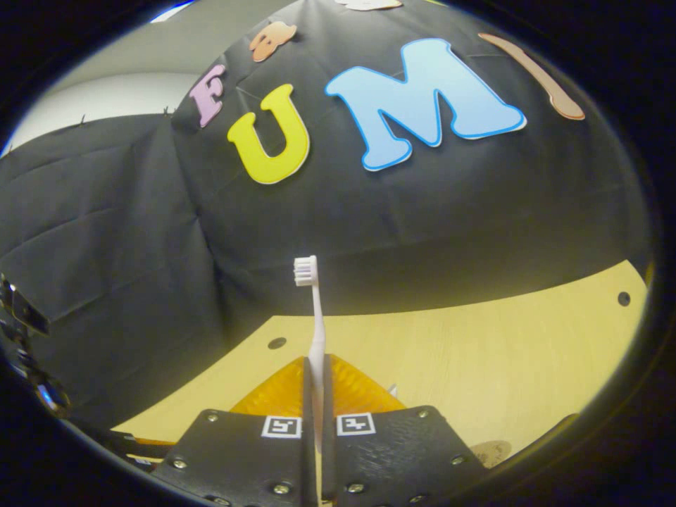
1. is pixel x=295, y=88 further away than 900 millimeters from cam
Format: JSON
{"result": false}
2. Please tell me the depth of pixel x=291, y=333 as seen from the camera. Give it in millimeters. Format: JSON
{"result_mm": 537}
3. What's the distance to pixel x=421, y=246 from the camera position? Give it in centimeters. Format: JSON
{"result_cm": 45.5}
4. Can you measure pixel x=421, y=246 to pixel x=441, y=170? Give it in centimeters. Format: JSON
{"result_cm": 18.2}
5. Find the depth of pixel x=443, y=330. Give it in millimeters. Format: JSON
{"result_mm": 375}
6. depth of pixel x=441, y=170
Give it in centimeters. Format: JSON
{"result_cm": 37.5}
